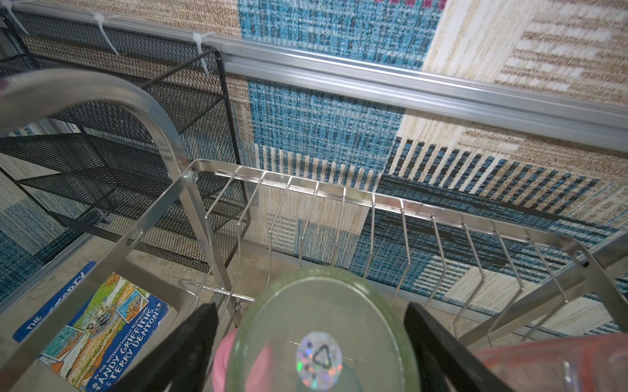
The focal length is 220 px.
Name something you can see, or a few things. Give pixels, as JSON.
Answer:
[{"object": "upside-down green cup", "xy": [319, 326]}]

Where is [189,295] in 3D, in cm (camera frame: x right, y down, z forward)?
(-23.5, 18.4, 42.8)

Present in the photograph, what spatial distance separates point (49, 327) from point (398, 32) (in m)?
0.33

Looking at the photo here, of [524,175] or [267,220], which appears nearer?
[524,175]

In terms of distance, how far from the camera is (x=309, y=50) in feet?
0.81

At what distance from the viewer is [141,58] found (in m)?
0.28

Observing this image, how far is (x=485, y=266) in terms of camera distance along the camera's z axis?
40.4 centimetres

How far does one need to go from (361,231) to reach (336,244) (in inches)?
2.16

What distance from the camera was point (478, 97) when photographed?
0.711 ft

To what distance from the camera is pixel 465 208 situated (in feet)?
1.13

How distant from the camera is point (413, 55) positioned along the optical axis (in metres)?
0.23

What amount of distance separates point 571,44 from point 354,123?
0.682 ft

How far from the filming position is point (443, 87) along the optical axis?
218 mm

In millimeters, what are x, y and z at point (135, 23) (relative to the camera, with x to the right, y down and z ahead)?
(-214, -195, 269)

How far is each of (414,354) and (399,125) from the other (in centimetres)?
26.0

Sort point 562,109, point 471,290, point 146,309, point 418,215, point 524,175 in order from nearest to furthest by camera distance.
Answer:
point 418,215, point 562,109, point 524,175, point 146,309, point 471,290

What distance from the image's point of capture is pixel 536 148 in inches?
10.41

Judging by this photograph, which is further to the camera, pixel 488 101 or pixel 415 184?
pixel 415 184
